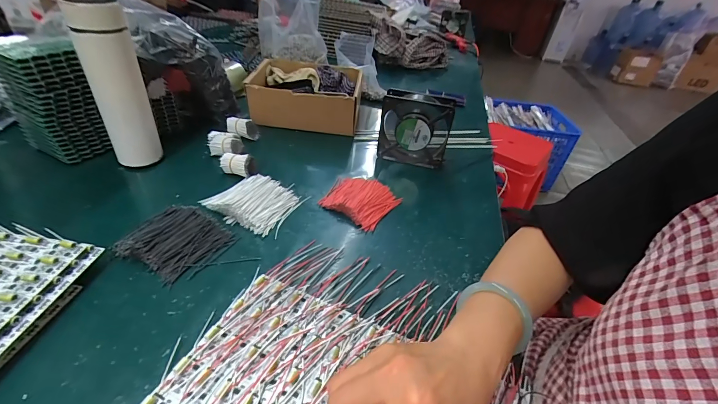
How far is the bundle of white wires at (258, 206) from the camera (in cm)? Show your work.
Edges: (216, 194), (276, 238)
Actual size ≈ 10.6 cm
Size in pixels = √((276 − 216)² + (238 − 194)²) = 74 px
Focal length ≈ 330 px
Distance from the camera = focal length × actual size ÷ size in pixels = 330 × 10.6 ÷ 74 = 47.3 cm
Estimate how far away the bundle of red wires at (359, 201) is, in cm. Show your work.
Edges: (318, 203), (401, 199)
Actual size ≈ 12.7 cm
Size in pixels = √((401 − 318)² + (203 − 199)²) = 83 px
Distance from the camera = focal length × actual size ÷ size in pixels = 330 × 12.7 ÷ 83 = 50.5 cm
